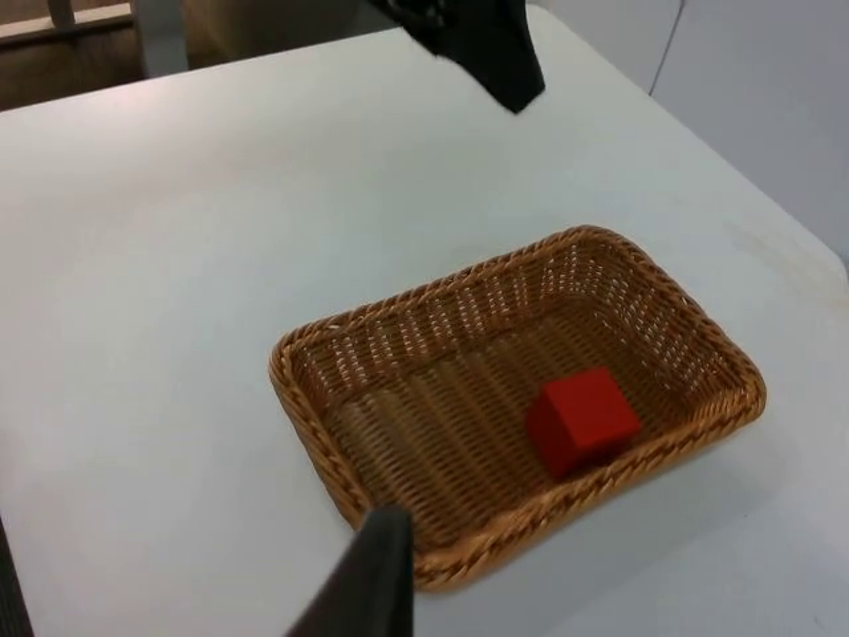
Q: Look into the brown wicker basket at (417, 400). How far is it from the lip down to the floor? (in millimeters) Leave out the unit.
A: 56
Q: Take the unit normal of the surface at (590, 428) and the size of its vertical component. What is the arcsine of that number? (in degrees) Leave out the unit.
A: 87
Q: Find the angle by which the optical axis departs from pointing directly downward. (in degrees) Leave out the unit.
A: 42
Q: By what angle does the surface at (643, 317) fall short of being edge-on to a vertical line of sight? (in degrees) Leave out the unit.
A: 12
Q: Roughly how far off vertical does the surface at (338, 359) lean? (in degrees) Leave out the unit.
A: 15
